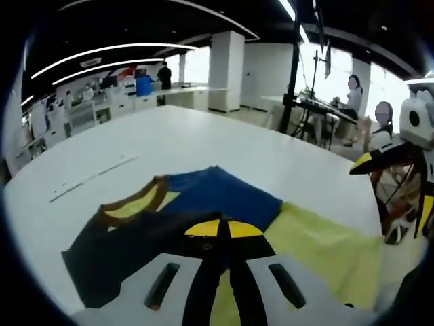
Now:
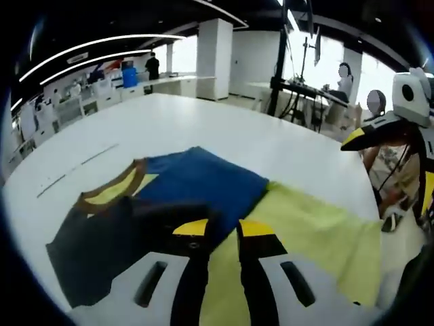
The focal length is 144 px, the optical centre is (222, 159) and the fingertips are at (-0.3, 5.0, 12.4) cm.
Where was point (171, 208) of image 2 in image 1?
[191, 220]
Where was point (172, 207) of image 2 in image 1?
[191, 219]
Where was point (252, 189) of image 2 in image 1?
[267, 208]
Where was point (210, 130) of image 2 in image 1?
[226, 149]
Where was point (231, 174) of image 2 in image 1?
[248, 194]
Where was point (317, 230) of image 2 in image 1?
[323, 247]
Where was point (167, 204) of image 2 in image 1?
[187, 218]
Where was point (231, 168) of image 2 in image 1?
[248, 189]
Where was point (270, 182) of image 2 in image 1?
[283, 203]
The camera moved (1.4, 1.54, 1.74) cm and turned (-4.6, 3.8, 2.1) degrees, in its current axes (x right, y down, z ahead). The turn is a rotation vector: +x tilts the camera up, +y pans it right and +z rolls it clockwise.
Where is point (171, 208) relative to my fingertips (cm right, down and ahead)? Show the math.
Same point in image 1: (191, 220)
Lens distortion: too large to triangulate
Depth ≈ 13.5 cm
Right of the camera ≈ -5.2 cm
Down from the camera ≈ 4.9 cm
From the fingertips = (right, down, depth) - fingertips = (-5.2, 4.9, 13.5) - (-0.3, 5.0, 12.4) = (-4.9, -0.1, 1.1) cm
Would the fingertips close on that exact spot? maybe
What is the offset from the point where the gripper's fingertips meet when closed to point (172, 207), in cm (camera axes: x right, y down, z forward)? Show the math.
Same point in image 1: (191, 219)
Lens distortion: too large to triangulate
Depth ≈ 13.6 cm
Right of the camera ≈ -5.2 cm
Down from the camera ≈ 4.9 cm
From the fingertips = (right, down, depth) - fingertips = (-5.2, 4.9, 13.6) - (-0.3, 5.0, 12.4) = (-4.9, -0.1, 1.2) cm
Would the fingertips close on that exact spot? maybe
